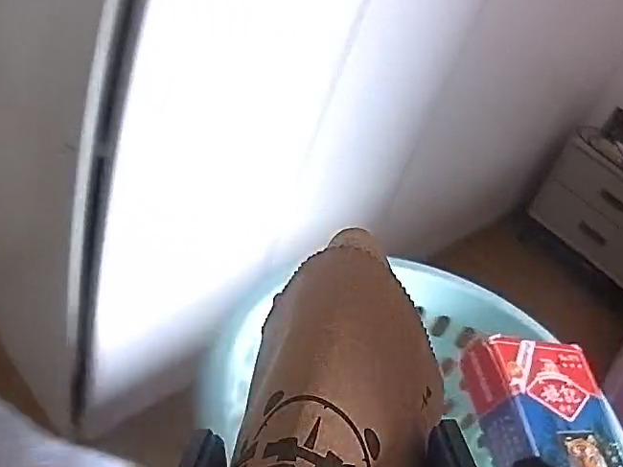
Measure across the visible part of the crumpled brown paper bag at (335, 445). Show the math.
Actual size: about 3.6 cm
Opposite edges: (242, 424), (422, 465)
Size in the image = sqrt((422 - 242)^2 + (465 - 424)^2) = 185 px
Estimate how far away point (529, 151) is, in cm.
176.2
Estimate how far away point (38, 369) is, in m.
0.918
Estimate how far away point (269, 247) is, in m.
0.973
